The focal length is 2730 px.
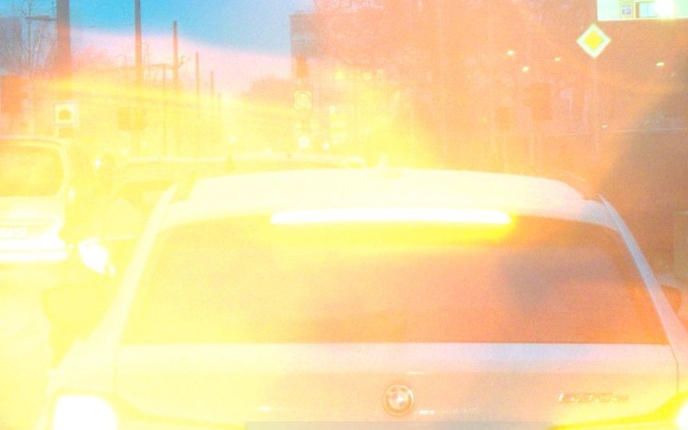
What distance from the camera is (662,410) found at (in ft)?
20.3

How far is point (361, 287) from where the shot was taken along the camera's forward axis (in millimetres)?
6180

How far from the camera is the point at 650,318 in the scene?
243 inches

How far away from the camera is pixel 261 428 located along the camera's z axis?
240 inches

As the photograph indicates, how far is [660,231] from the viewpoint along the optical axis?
6210 mm

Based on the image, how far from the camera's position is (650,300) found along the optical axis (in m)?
6.22

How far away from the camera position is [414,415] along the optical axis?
241 inches

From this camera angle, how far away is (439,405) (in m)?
6.13

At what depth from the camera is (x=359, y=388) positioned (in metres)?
6.12
